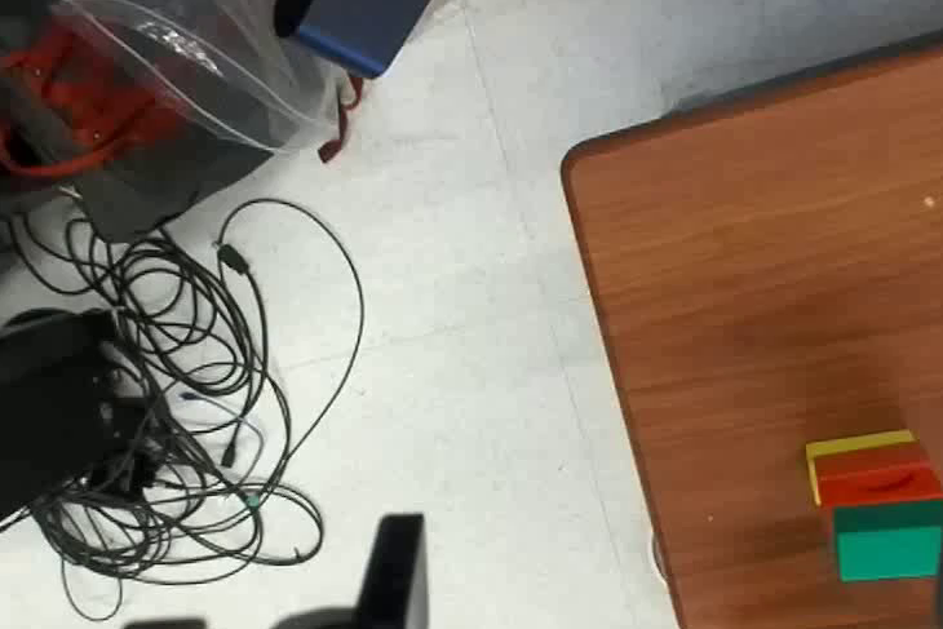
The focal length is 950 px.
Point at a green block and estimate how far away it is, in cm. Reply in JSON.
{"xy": [891, 534], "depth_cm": 49.9}
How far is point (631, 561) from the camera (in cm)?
160.5
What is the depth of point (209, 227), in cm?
147.2
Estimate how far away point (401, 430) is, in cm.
156.7
